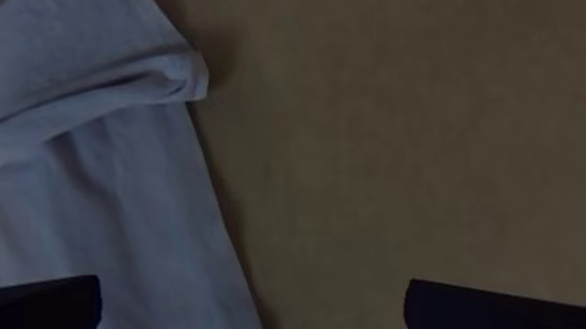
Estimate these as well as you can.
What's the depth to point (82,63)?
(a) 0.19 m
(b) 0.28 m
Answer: b
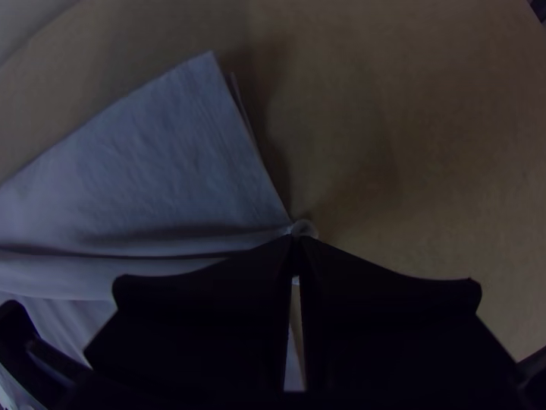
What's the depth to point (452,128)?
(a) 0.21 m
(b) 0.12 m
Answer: b
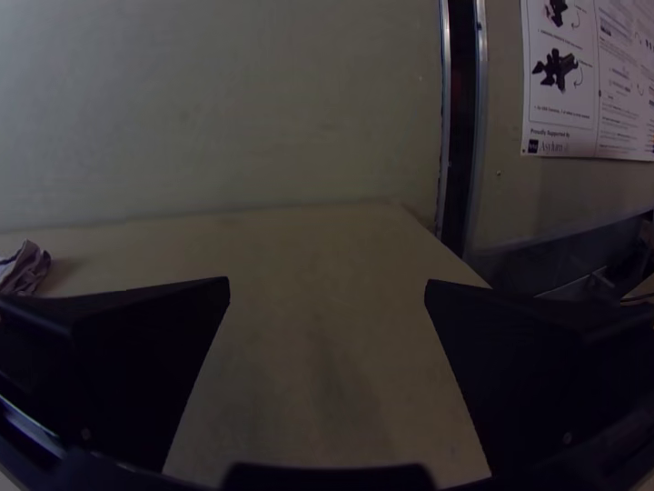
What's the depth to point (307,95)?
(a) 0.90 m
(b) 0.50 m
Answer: b
